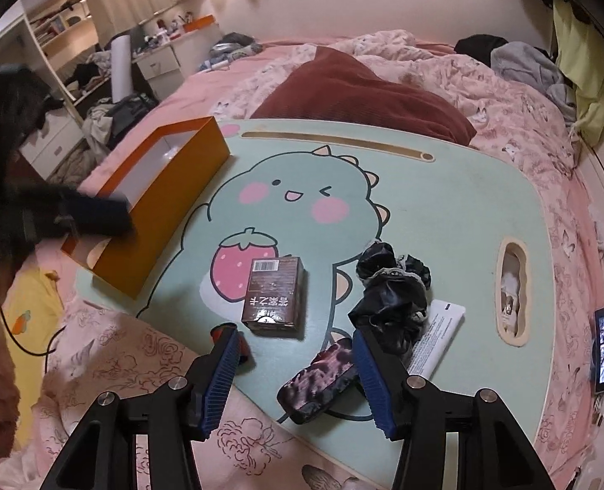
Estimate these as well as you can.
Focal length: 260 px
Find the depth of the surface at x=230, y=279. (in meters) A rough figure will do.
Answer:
0.22 meters.
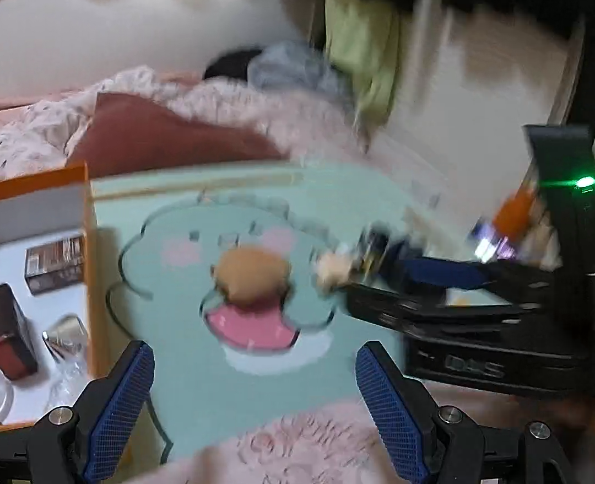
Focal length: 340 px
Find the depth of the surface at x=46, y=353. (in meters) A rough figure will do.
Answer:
0.17 meters.
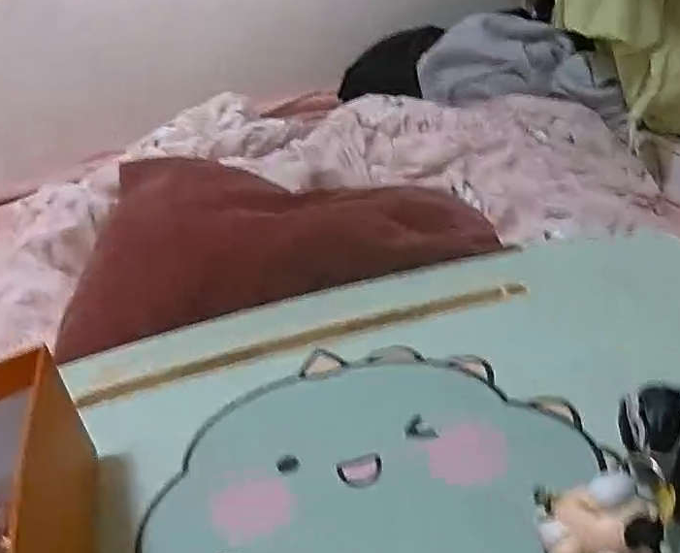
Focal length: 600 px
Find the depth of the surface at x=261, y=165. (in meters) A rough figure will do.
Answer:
0.70 meters.
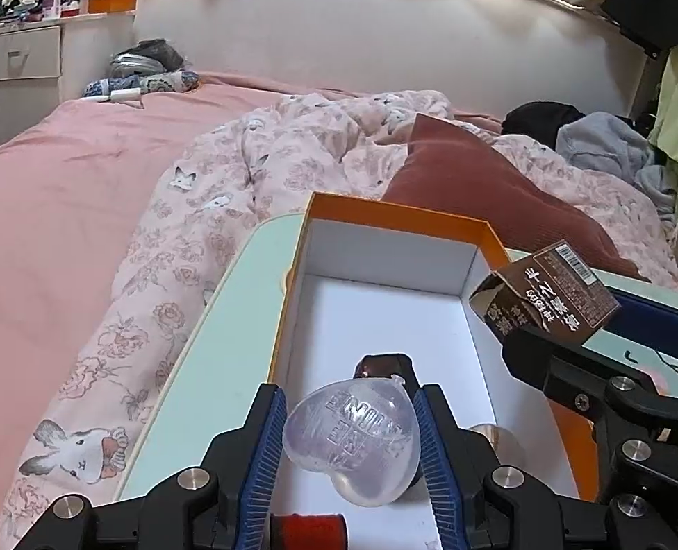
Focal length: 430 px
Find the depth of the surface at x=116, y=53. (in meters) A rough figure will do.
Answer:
1.20 meters.
